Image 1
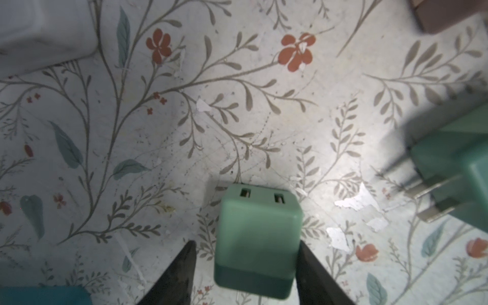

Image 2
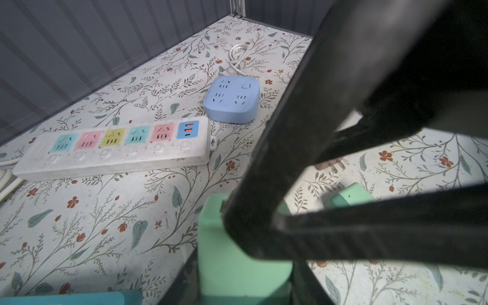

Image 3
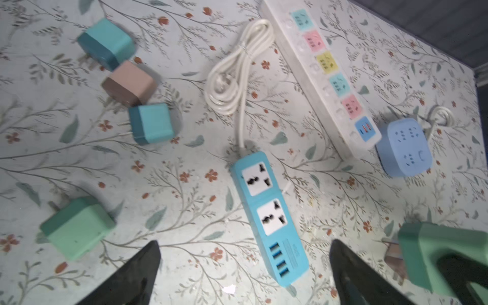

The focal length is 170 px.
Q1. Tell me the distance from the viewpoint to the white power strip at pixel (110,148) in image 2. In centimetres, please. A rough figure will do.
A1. 27 cm

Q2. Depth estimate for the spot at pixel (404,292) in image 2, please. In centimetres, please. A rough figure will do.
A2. 18 cm

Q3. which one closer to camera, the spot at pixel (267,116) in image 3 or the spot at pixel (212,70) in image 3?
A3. the spot at pixel (212,70) in image 3

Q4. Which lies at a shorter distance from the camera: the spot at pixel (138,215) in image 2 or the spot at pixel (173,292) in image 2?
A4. the spot at pixel (173,292) in image 2

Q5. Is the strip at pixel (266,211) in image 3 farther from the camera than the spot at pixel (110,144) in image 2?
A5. no

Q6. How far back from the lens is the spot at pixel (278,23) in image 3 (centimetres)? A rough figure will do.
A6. 29 cm

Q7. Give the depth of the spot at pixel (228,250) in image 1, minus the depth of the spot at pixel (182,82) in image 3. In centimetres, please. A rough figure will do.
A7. -17 cm

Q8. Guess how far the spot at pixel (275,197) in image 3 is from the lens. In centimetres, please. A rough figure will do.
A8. 23 cm

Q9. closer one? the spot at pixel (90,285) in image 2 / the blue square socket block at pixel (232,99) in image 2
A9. the spot at pixel (90,285) in image 2

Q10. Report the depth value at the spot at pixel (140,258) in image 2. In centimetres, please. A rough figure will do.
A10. 21 cm

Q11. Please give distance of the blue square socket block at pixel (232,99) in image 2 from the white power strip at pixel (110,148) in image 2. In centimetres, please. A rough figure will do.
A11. 21 cm

